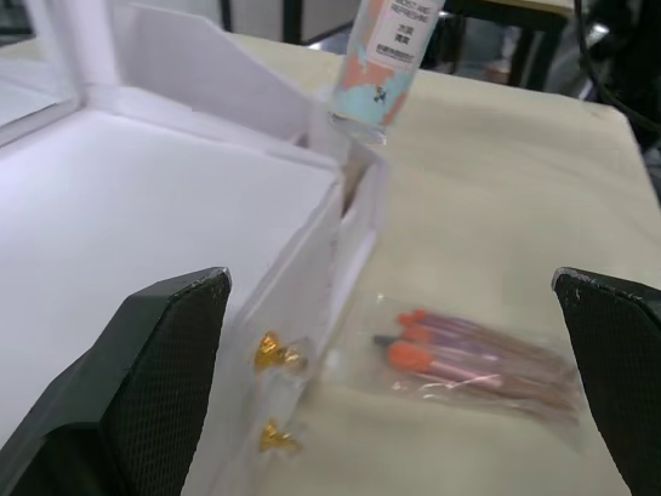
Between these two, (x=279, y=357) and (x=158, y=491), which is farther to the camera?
(x=279, y=357)

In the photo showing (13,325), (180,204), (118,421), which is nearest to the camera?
(118,421)

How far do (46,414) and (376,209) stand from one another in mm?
285

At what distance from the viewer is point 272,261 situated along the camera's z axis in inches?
6.06

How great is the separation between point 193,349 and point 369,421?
0.571 ft

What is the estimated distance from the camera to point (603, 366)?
8.2 cm

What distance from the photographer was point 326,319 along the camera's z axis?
0.255m

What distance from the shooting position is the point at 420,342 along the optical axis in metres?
0.274

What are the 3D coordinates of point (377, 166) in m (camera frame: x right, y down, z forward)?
(0.030, -0.052, 0.306)

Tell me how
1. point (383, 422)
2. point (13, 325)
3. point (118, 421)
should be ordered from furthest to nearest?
point (383, 422) > point (13, 325) > point (118, 421)

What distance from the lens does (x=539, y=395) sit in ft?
0.818

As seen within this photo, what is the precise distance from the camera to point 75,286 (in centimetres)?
13.7

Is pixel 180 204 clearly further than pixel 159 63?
No

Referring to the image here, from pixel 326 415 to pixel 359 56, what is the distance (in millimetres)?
168

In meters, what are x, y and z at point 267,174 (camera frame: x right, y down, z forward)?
(-0.025, -0.030, 0.192)

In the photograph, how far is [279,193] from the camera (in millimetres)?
181

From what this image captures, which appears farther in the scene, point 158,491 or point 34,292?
point 34,292

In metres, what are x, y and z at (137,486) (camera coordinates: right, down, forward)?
(-0.025, 0.031, 0.063)

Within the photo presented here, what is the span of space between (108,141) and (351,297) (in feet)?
0.543

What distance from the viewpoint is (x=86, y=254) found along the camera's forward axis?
0.487 feet

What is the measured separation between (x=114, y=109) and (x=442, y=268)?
22.4 centimetres

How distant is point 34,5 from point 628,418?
236mm

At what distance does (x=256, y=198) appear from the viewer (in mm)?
177
